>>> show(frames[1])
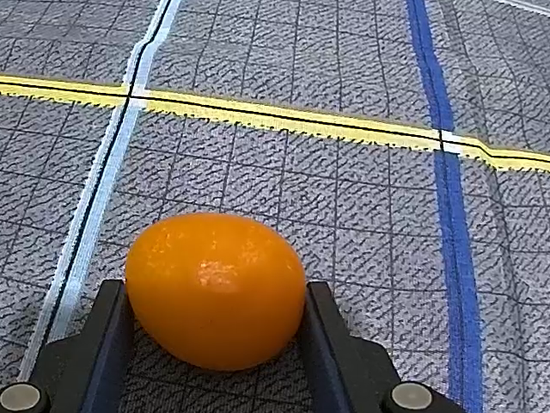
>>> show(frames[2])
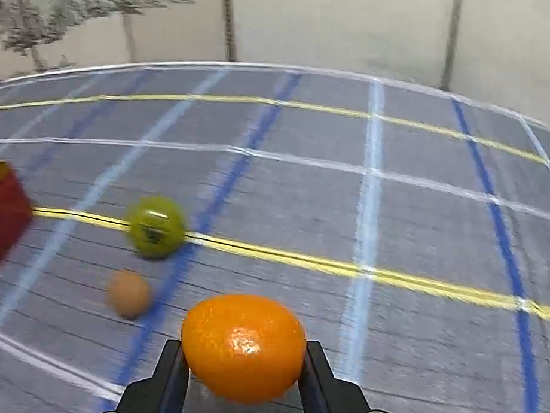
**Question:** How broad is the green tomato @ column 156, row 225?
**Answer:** around 3.5 centimetres

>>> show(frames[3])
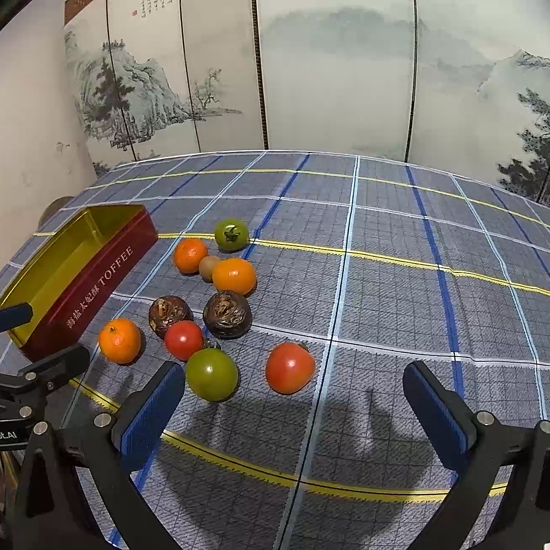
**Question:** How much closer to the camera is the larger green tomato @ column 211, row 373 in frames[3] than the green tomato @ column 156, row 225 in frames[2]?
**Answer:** 5.4 centimetres

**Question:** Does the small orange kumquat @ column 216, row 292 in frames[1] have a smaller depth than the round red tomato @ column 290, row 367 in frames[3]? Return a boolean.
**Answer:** true

